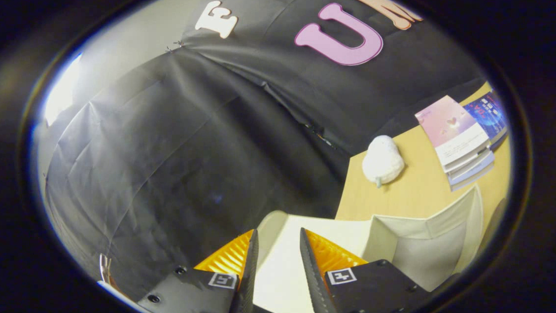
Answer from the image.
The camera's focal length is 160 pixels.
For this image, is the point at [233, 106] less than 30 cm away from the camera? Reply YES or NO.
NO

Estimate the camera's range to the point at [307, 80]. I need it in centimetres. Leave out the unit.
66.9

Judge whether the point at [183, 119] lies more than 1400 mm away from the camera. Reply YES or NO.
NO

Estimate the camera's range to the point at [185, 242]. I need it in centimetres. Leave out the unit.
40.0

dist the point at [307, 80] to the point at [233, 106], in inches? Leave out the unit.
14.5

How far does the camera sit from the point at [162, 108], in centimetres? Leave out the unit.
55.4

